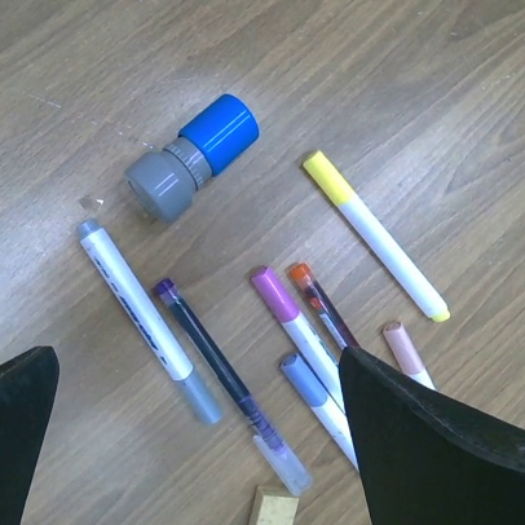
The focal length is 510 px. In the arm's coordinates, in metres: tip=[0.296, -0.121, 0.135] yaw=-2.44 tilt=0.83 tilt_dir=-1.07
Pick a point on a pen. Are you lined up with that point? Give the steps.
Pen: pixel (95, 239)
Going straight down, the gripper lands at: (160, 319)
Gap right in the picture ~ -0.032 m
Gap up in the picture ~ 0.040 m
Picture right, in the arm's axes = (cos(yaw), sin(yaw)) = (cos(-2.44), sin(-2.44)) = (-0.764, -0.645)
Picture up, in the arm's axes = (-sin(yaw), cos(yaw)) = (0.645, -0.764)
Move = gap right * picture right + gap up * picture up = -0.032 * (-0.764, -0.645) + 0.040 * (0.645, -0.764) = (0.050, -0.010) m
Goal = tip + move = (0.296, -0.121) + (0.050, -0.010) = (0.346, -0.131) m
Distance to move = sqrt(0.050**2 + (-0.010)**2) = 0.051 m
Lined up (within 0.02 m)? 0.051 >= 0.02, so no
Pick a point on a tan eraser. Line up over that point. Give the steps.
Tan eraser: pixel (273, 511)
Going straight down, the gripper lands at: (160, 319)
Gap right in the picture ~ 0.060 m
Gap up in the picture ~ -0.108 m
Picture right, in the arm's axes = (cos(yaw), sin(yaw)) = (cos(-2.44), sin(-2.44)) = (-0.764, -0.645)
Picture up, in the arm's axes = (-sin(yaw), cos(yaw)) = (0.645, -0.764)
Move = gap right * picture right + gap up * picture up = 0.060 * (-0.764, -0.645) + (-0.108) * (0.645, -0.764) = (-0.115, 0.044) m
Goal = tip + move = (0.296, -0.121) + (-0.115, 0.044) = (0.181, -0.077) m
Distance to move = sqrt((-0.115)**2 + 0.044**2) = 0.123 m
Lined up to begin with (within 0.02 m)? 0.123 >= 0.02, so no
